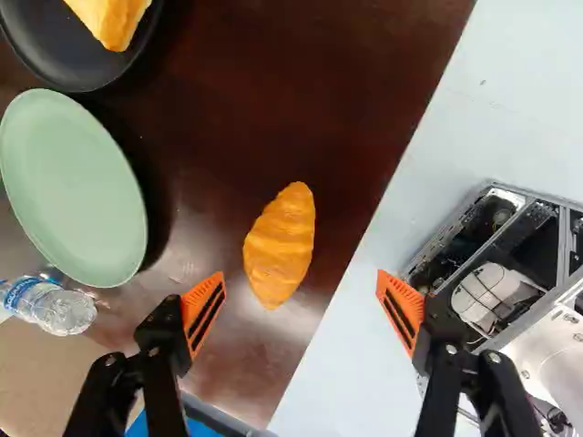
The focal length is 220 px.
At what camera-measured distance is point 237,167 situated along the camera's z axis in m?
0.22

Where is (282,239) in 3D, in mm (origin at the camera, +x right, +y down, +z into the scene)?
(-15, 11, 192)

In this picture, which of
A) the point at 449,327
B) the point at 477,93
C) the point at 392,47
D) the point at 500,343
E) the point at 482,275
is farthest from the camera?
the point at 477,93

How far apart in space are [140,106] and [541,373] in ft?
2.58

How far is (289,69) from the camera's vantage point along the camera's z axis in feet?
0.60

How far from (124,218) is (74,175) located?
8.5 centimetres

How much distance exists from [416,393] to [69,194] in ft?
5.49

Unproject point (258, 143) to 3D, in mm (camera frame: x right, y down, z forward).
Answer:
(-40, -81, 210)

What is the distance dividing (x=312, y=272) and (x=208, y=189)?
0.15m

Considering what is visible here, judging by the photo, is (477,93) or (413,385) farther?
(413,385)

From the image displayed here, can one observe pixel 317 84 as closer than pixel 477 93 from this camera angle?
Yes

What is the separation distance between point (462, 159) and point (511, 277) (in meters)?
0.48

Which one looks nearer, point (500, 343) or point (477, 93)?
point (500, 343)

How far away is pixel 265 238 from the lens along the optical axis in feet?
0.64

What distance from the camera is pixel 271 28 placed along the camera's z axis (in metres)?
0.18

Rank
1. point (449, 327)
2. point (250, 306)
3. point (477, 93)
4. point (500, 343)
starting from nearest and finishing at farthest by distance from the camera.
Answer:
point (449, 327)
point (250, 306)
point (500, 343)
point (477, 93)

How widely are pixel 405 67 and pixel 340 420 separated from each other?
1.93 metres

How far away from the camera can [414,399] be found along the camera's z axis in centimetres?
123.7

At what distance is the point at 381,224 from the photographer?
946 mm

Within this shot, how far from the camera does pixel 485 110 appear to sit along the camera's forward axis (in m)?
0.74

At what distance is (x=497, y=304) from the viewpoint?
0.52 meters

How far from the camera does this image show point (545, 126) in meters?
0.71

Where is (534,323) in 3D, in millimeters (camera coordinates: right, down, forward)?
(438, 181, 395)
